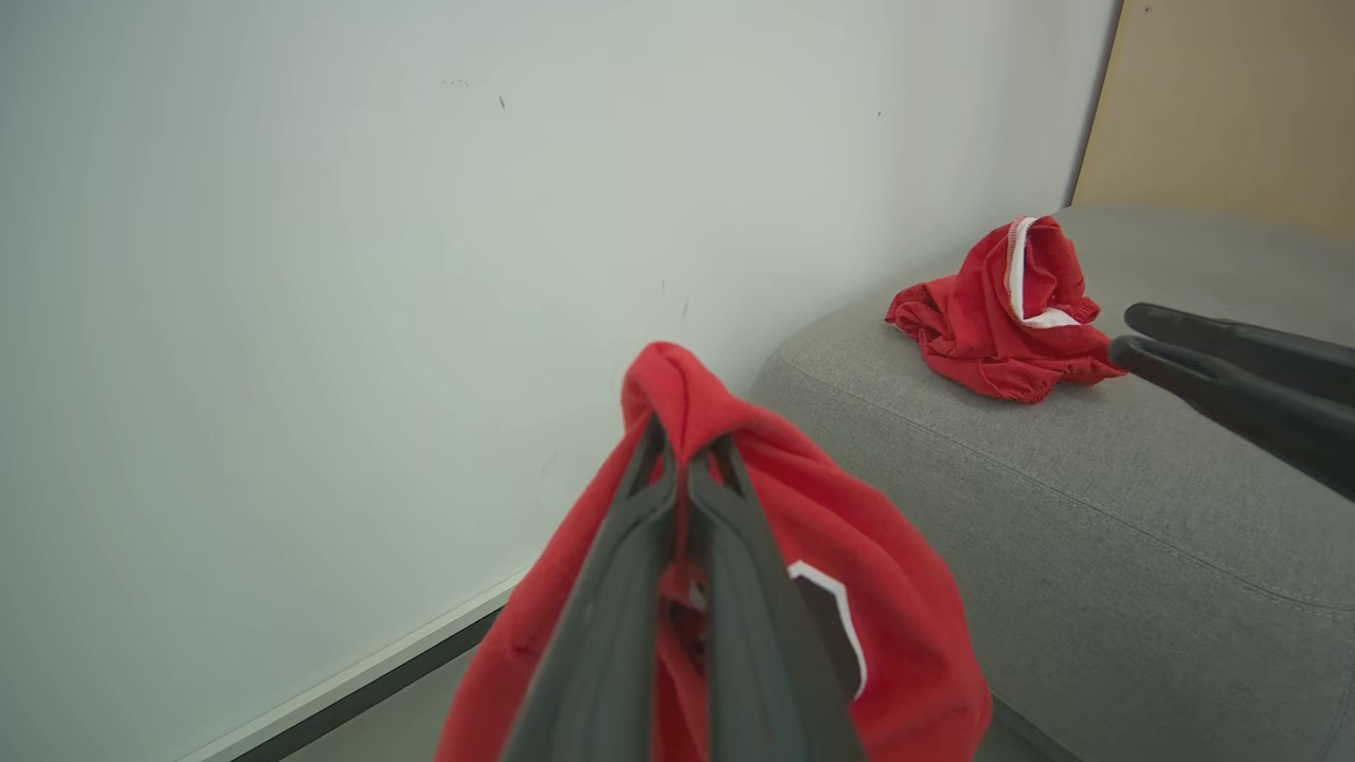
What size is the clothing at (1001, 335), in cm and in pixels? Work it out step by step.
True span ≈ 14.0 cm
Endpoints: (968, 254), (1028, 402)
Apparent span = sqrt((1028 - 968)^2 + (402 - 254)^2) = 160 px
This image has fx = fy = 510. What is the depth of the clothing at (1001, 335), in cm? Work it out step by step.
Distance = focal length * true span / apparent span = 510 * 14.0 / 160 = 44.6 cm
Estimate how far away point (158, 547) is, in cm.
38.8
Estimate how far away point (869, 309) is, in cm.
60.7
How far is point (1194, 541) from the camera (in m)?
0.331
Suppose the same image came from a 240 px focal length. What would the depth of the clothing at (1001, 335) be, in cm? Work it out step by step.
Distance = focal length * true span / apparent span = 240 * 14.0 / 160 = 21.0 cm
